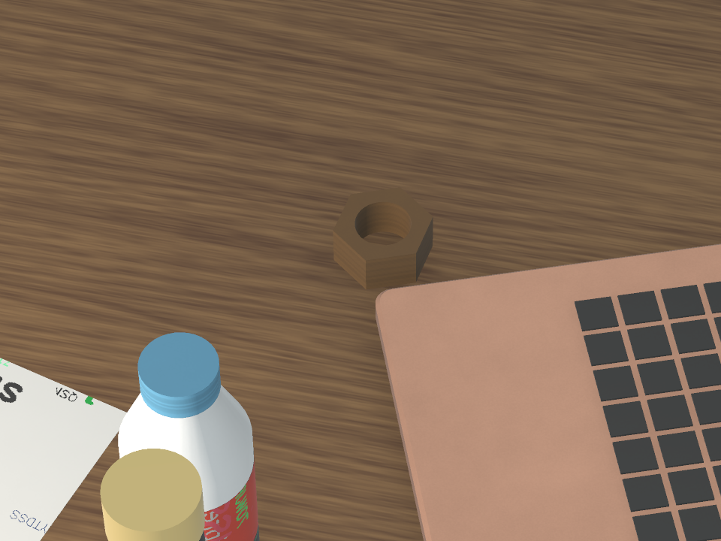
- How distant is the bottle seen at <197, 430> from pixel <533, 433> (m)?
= 0.19
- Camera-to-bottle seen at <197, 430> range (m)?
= 1.12
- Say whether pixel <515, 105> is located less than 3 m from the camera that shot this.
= yes
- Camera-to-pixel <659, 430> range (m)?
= 1.26
